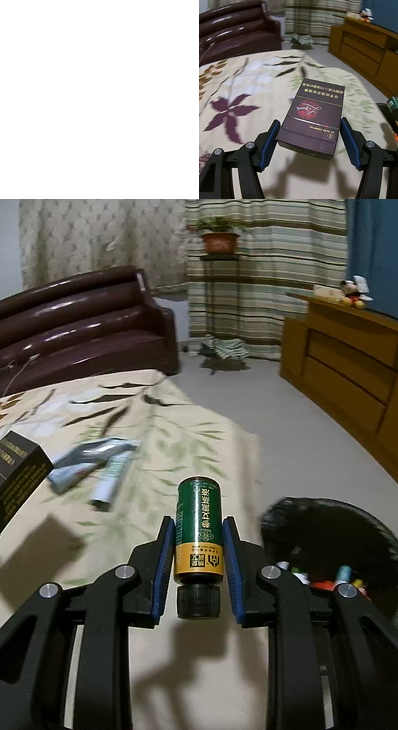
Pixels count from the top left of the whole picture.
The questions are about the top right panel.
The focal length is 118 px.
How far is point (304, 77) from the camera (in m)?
0.303
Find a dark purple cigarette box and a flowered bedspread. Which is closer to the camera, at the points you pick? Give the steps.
Dark purple cigarette box: at (315, 115), depth ~ 11.5 cm
Flowered bedspread: at (235, 101), depth ~ 21.8 cm
Compare the depths: 11.5 < 21.8
Closer to the camera: dark purple cigarette box
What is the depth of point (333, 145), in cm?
9.4
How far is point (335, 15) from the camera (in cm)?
146.5
